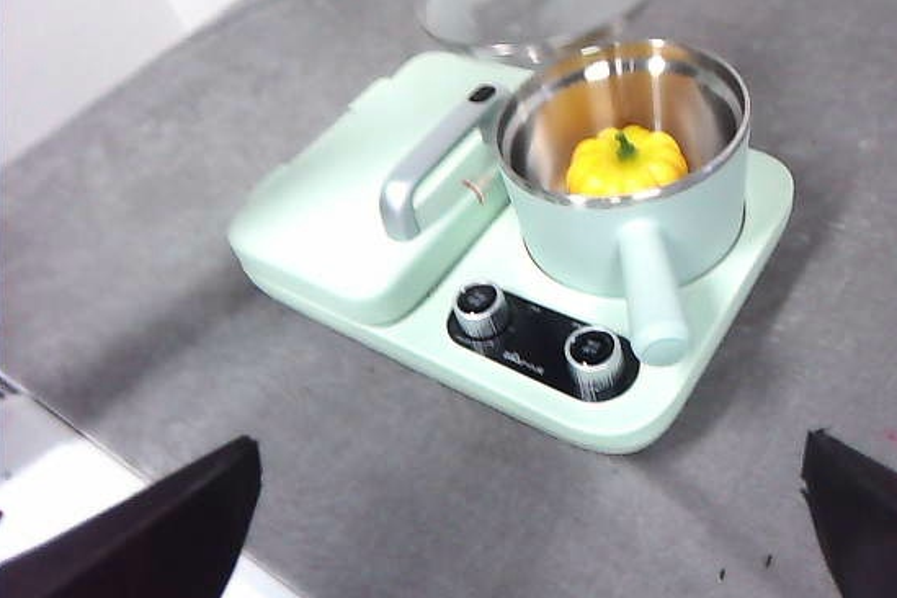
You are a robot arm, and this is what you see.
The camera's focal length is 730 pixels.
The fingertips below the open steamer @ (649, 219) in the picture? Yes.
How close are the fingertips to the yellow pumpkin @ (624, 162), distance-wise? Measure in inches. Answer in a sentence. The yellow pumpkin @ (624, 162) is located 15in from the end effector's fingertips.
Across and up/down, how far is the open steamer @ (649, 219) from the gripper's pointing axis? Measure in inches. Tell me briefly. Move the gripper 3in to the right and 2in down.
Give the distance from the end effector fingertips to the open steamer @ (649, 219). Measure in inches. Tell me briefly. Distance from the fingertips to the open steamer @ (649, 219): 12in.
